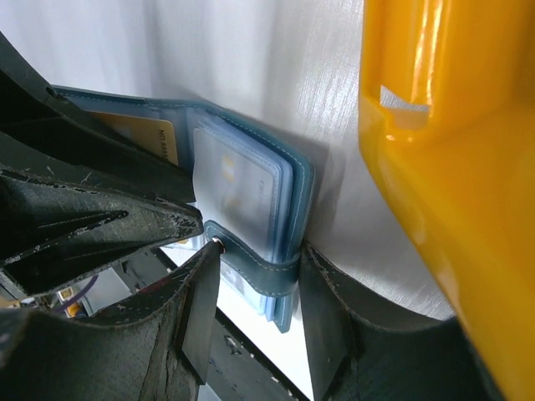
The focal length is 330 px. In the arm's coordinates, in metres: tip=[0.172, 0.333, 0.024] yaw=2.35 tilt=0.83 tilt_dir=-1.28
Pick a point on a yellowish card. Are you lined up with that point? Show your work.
Yellowish card: pixel (151, 134)
Where the gripper would land if it went straight down: (259, 247)
Error right in the image ≈ -0.063 m
Error up in the image ≈ 0.041 m
Image right, in the arm's axes = (cos(yaw), sin(yaw)) = (cos(2.35), sin(2.35)) = (-0.703, 0.711)
Image up, in the arm's axes = (-sin(yaw), cos(yaw)) = (-0.711, -0.703)
Move = error right · image right + error up · image up = -0.063 · (-0.703, 0.711) + 0.041 · (-0.711, -0.703) = (0.015, -0.074) m
Target = tip + move = (0.172, 0.333) + (0.015, -0.074) = (0.187, 0.259) m
Length of the move = √(0.015² + (-0.074)²) = 0.076 m
Lined up (within 0.02 m)? 0.076 ≥ 0.02, so no
